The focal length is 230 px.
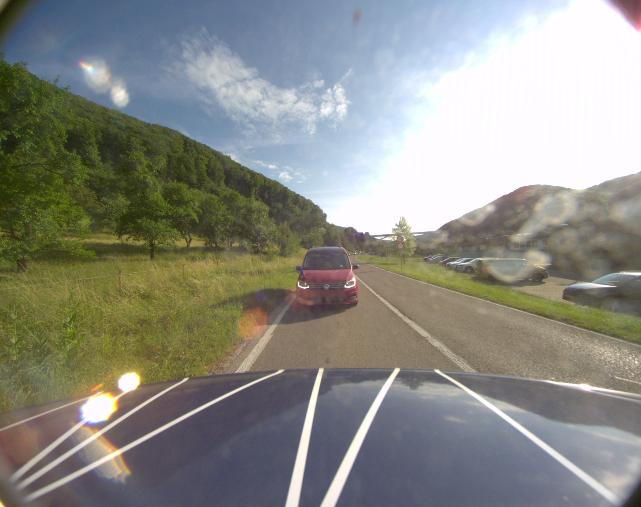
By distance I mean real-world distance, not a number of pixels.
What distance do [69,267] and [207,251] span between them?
1118 centimetres

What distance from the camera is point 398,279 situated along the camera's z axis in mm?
13704

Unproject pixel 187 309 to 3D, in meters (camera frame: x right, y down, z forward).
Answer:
(-3.79, 1.50, 6.32)

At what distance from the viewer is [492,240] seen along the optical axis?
176 feet

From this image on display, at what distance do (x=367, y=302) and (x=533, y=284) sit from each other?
18141mm

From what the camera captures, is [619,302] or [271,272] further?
[271,272]

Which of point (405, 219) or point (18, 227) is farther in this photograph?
point (405, 219)

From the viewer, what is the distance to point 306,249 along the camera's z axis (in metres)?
53.7

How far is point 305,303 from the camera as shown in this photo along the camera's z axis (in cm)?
581

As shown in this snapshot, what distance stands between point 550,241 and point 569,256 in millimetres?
7720

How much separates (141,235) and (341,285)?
723 inches

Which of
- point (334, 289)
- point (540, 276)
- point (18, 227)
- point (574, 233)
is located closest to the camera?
point (334, 289)

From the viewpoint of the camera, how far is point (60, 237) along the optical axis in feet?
38.1

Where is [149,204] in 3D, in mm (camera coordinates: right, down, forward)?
(-13250, -3983, 17312)

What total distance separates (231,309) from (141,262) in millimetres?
14320

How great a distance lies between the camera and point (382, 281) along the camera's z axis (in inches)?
506

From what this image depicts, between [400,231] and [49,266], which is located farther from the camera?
[400,231]

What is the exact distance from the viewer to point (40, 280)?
5.33 metres

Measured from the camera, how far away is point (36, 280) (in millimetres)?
5269

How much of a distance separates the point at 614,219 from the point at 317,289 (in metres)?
33.3

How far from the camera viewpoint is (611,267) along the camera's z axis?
20.3m

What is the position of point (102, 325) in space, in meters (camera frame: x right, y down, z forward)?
(-4.25, 1.34, 4.37)

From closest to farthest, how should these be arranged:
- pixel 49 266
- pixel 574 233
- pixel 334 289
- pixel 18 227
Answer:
pixel 334 289 → pixel 18 227 → pixel 49 266 → pixel 574 233
